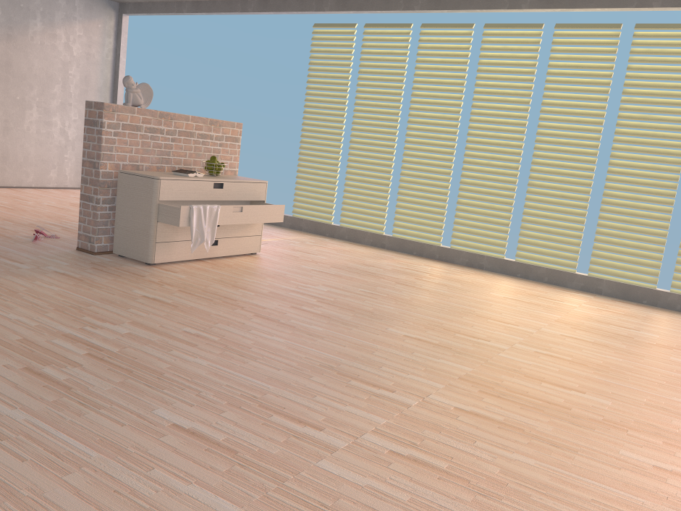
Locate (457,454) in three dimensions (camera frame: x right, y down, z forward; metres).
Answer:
(0.39, 0.66, 2.13)

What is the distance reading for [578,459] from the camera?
2204 millimetres

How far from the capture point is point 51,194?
756 cm

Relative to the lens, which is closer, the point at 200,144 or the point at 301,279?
the point at 301,279

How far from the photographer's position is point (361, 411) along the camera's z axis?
238 cm

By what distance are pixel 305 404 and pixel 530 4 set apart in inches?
180

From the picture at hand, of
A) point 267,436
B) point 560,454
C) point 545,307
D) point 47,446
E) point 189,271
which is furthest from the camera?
point 545,307

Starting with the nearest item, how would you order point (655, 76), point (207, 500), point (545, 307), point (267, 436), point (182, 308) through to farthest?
point (207, 500) < point (267, 436) < point (182, 308) < point (545, 307) < point (655, 76)

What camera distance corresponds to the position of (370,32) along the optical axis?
6483mm

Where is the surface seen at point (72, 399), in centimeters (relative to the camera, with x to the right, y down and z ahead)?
(-91, 49, 216)

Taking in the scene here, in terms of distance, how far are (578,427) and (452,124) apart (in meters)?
4.06

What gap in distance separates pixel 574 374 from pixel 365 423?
54.0 inches

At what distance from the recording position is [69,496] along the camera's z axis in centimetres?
161

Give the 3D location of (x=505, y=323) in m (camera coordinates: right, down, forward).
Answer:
(1.03, 0.42, 4.02)

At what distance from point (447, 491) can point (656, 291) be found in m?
4.03

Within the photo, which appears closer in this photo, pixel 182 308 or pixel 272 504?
pixel 272 504

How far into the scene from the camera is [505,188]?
5846 millimetres

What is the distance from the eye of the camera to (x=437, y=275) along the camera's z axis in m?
5.40

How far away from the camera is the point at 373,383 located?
2.68 meters

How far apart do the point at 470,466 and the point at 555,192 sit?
13.3ft

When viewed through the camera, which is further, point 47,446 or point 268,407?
point 268,407

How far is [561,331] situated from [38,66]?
267 inches

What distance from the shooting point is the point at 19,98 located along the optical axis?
7.54 meters
